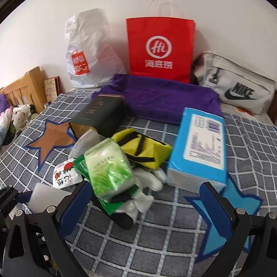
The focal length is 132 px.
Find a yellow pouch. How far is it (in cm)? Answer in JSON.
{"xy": [145, 149], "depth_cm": 22.4}
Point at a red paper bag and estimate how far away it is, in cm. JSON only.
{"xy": [160, 47], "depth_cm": 34.7}
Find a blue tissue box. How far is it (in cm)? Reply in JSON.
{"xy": [200, 149], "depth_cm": 18.8}
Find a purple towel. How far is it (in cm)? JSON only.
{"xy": [160, 95], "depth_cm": 39.8}
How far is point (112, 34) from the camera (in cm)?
41.8
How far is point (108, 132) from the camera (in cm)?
26.2
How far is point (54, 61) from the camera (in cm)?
55.7
